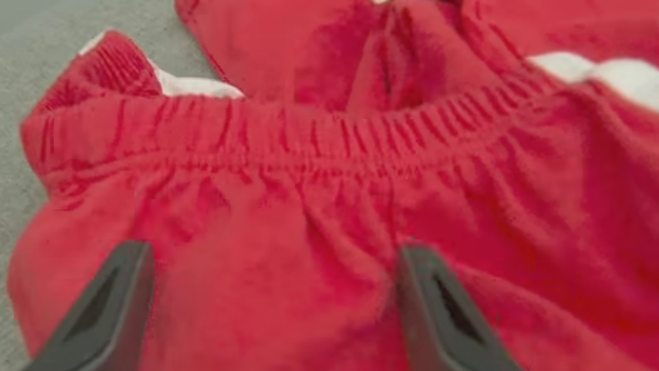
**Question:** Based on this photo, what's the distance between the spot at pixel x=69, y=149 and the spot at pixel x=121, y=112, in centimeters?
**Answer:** About 1.5 cm.

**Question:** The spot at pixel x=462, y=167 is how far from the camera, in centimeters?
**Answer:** About 14.2 cm.

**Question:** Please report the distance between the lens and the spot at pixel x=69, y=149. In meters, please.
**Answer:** About 0.142 m.

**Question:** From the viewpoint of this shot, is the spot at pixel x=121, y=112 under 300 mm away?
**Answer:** Yes.

